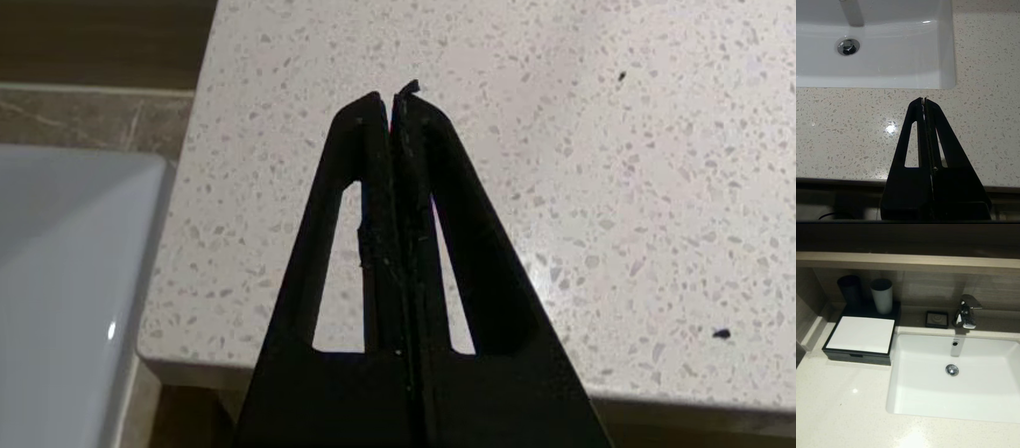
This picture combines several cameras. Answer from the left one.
What's the distance to pixel (785, 145) from the camera position in centimetres?
=> 32.6 cm
Depth of pixel (623, 179) from the viewer in centimetres?
=> 31.6 cm
the camera and pixel (573, 173) more than 62 cm apart? True or false?
=> False
